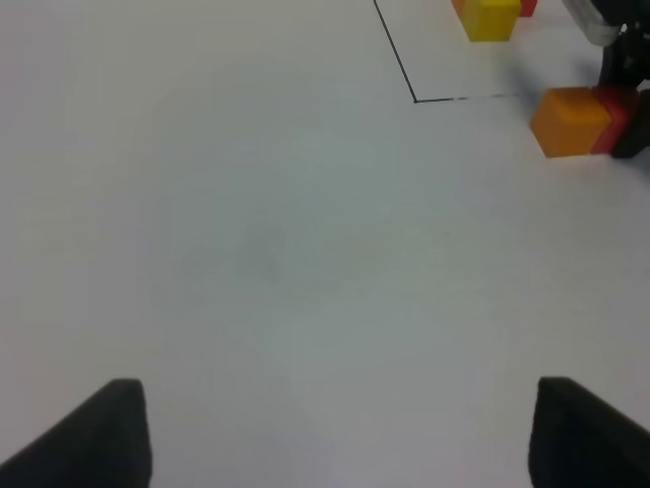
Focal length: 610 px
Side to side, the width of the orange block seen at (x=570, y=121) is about 6.3 cm.
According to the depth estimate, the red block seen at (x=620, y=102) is 49.3 cm from the camera.
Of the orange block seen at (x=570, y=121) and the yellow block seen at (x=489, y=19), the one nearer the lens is the orange block.
